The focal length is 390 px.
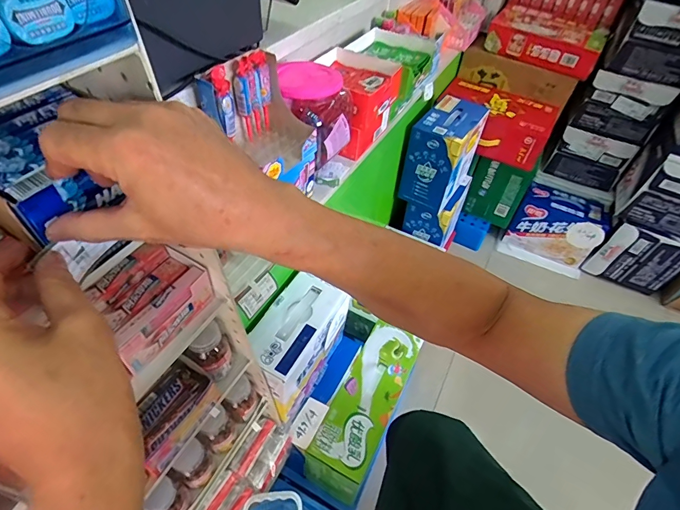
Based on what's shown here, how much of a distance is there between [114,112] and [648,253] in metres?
1.560

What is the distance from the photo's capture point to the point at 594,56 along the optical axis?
113.4cm

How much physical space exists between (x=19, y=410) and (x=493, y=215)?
1.453 m

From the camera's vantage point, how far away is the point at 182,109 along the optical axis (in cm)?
22.7

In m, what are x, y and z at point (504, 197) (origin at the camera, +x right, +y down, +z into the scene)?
(0.571, -0.201, 1.351)

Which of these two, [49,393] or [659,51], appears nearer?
[49,393]

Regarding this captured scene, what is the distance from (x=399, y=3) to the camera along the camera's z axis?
957 mm

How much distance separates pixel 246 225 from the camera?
0.789ft

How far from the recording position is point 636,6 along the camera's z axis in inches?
43.16

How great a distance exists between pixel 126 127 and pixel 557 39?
1369 mm

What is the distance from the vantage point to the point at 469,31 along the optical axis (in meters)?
1.120

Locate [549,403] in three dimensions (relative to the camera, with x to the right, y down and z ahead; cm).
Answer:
(16.6, 11.7, 30.9)

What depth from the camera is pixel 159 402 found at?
45.6cm

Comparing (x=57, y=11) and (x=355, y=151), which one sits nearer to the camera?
(x=57, y=11)

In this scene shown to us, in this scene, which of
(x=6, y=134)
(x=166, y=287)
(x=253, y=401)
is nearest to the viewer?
(x=6, y=134)

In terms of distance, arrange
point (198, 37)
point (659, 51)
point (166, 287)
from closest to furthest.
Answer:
point (166, 287) < point (198, 37) < point (659, 51)

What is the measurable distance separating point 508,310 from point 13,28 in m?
0.370

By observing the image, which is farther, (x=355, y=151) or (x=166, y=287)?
(x=355, y=151)

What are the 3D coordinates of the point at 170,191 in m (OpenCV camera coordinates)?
(-0.092, -0.035, 0.212)

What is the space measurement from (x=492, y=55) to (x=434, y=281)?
1.183 meters

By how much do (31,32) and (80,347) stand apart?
6.27 inches

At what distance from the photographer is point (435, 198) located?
110.7 cm

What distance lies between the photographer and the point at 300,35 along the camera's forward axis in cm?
64.5
